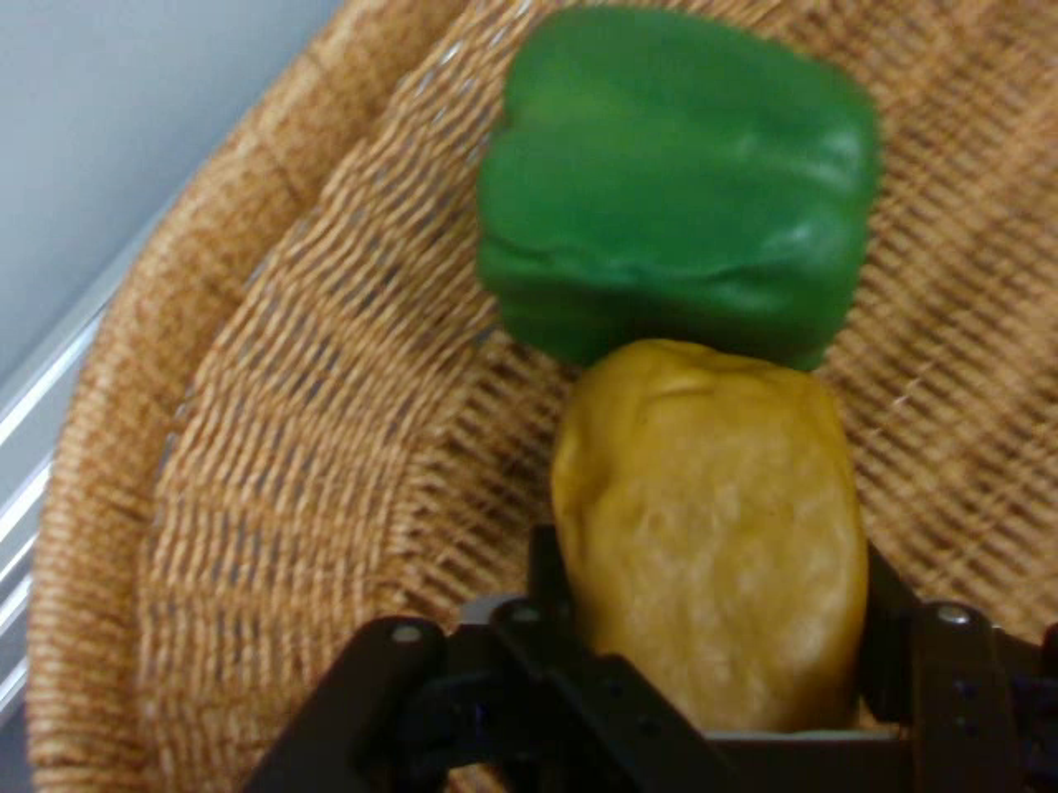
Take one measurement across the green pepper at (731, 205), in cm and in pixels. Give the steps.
Real span ≈ 7.7 cm
Edges: (483, 163), (867, 229)
Span in pixels = √((867 − 483)² + (229 − 163)²) = 390 px
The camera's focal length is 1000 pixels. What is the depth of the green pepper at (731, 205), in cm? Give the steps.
Depth = focal length × real span / span in pixels = 1000 × 7.7 / 390 = 19.7 cm
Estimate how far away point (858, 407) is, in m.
0.23
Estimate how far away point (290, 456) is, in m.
0.25
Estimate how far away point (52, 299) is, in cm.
30.2
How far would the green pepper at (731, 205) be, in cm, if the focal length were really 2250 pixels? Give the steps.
Depth = focal length × real span / span in pixels = 2250 × 7.7 / 390 = 44.4 cm
